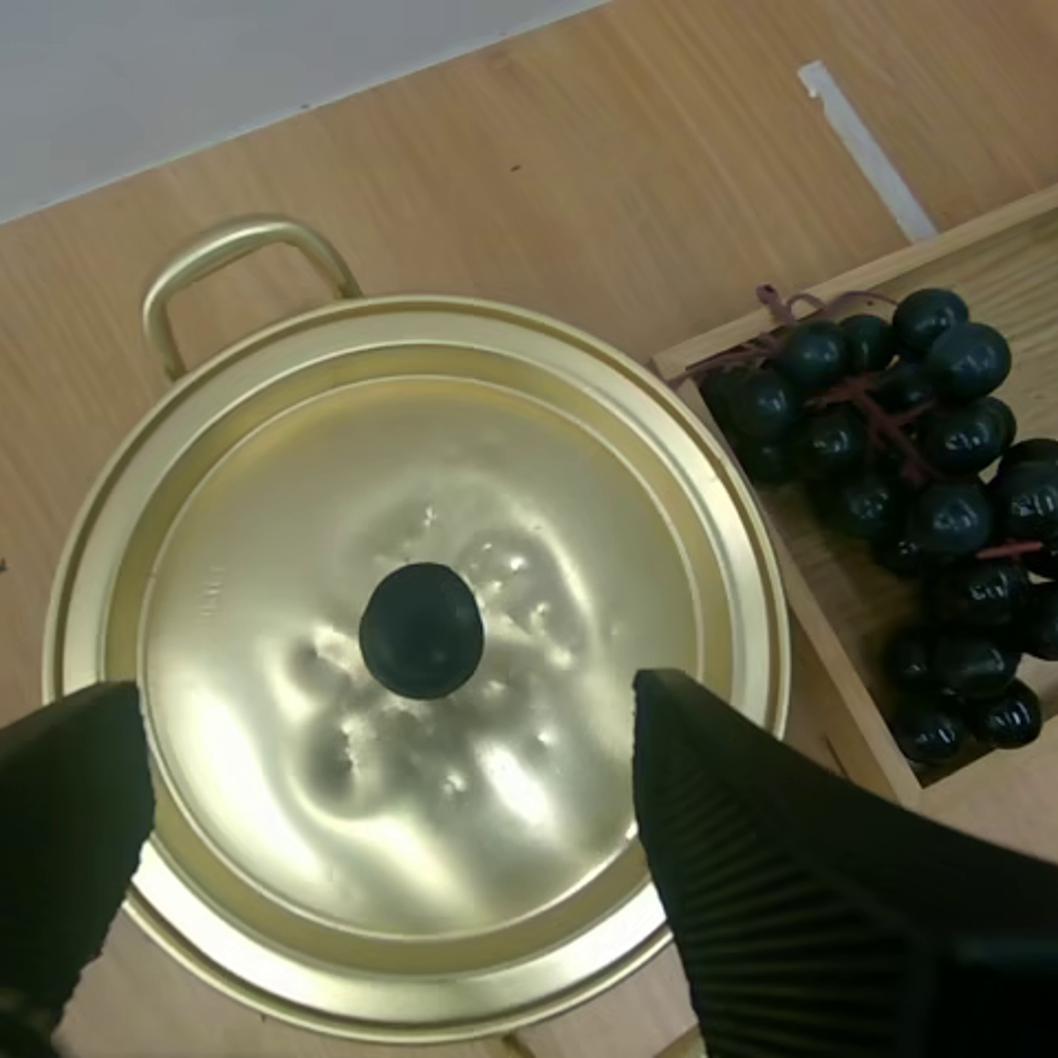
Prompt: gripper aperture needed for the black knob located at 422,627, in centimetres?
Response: 2.6 cm or so.

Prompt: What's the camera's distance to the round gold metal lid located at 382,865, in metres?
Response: Looks like 0.188 m.

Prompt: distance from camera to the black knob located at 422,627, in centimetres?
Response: Close to 17.3 cm.

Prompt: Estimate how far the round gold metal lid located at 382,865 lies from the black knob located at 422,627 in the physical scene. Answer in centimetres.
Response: About 5.7 cm apart.

